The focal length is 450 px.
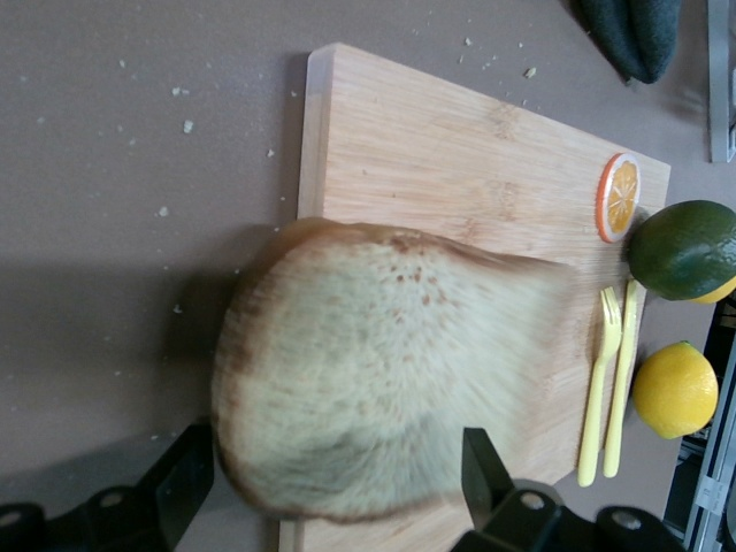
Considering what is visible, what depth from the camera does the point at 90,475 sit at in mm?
135

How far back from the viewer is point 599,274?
300 mm

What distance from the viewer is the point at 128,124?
0.410 feet

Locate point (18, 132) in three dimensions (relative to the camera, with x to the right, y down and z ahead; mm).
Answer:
(-88, -36, 111)

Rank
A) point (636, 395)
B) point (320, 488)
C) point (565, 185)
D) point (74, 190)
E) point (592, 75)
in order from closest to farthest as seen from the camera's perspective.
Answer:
point (74, 190)
point (320, 488)
point (565, 185)
point (592, 75)
point (636, 395)

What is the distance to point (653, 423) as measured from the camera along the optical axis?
0.408 m

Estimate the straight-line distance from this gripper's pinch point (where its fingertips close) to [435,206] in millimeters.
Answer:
101

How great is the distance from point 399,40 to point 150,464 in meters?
0.183

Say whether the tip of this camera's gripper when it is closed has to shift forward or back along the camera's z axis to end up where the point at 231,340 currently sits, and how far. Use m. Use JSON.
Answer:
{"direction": "back", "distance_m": 0.036}

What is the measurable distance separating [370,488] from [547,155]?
0.186 m

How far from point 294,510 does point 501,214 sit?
0.518ft

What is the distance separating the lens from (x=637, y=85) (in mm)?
323

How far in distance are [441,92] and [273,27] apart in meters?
0.069

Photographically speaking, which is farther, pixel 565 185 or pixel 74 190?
pixel 565 185

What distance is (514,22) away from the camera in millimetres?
223

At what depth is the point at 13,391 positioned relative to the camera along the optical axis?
119 mm

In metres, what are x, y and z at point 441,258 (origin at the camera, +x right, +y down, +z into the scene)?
(0.024, -0.007, 0.152)

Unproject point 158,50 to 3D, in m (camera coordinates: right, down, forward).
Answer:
(-0.061, -0.065, 0.127)

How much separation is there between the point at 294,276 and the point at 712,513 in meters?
1.240

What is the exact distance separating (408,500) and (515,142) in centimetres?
16.7

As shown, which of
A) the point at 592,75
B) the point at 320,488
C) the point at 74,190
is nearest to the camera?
the point at 74,190

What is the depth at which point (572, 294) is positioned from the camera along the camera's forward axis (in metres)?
0.281

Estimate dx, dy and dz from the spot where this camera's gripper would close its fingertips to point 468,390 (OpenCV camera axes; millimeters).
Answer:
(51, -14, 18)

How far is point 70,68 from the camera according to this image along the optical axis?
0.115 meters

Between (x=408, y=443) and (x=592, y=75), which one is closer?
(x=408, y=443)

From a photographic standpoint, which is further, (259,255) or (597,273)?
(597,273)

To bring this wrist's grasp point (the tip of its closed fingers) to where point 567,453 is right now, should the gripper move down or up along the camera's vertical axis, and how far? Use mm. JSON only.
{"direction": "down", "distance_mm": 68}
